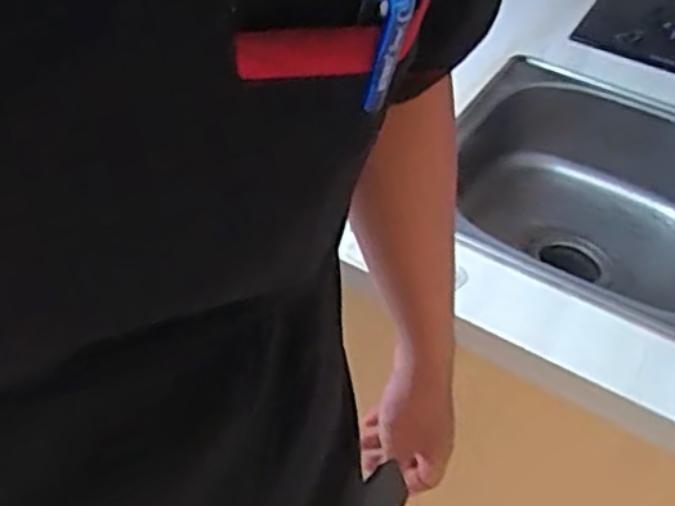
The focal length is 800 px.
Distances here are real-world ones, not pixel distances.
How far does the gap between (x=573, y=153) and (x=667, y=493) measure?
0.52 m

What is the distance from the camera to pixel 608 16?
1.49 meters

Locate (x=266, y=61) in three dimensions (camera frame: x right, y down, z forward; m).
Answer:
(-0.018, -0.049, 0.200)

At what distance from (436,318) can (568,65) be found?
2.384 feet

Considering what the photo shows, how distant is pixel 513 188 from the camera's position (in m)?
1.25

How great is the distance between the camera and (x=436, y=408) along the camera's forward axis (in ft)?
2.13

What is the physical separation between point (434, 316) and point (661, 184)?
722 millimetres

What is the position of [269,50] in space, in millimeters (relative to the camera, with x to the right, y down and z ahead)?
(-17, -51, 198)

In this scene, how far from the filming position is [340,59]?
8.11 inches

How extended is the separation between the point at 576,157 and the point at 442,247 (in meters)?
0.74

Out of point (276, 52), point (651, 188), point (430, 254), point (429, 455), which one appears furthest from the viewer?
point (651, 188)

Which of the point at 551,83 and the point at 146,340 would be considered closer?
the point at 146,340

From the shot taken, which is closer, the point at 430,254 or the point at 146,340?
the point at 146,340

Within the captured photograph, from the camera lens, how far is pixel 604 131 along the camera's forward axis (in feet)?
3.95

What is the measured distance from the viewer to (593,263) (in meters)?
1.12

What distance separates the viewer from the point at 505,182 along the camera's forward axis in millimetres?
1253

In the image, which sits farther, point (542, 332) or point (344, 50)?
point (542, 332)

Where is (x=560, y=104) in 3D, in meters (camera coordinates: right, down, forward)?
(0.326, -0.222, 1.222)

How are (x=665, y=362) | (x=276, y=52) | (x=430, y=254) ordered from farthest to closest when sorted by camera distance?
(x=665, y=362)
(x=430, y=254)
(x=276, y=52)

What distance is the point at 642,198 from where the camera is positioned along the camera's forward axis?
1.18 meters

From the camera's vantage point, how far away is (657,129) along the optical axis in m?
1.17

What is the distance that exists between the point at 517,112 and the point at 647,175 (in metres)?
0.20

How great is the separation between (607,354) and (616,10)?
0.89 meters
